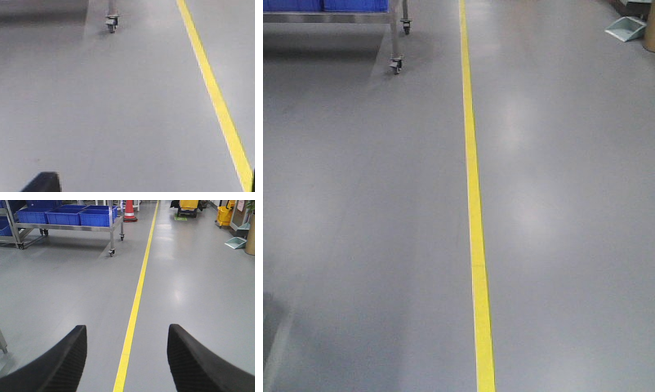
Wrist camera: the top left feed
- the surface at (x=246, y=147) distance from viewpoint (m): 1.7
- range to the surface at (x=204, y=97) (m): 2.1
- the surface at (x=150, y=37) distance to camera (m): 2.7
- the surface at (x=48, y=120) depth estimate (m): 2.0
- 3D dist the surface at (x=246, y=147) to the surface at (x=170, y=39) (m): 1.2
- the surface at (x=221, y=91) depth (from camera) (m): 2.1
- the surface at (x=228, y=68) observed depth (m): 2.3
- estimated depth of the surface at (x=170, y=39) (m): 2.7
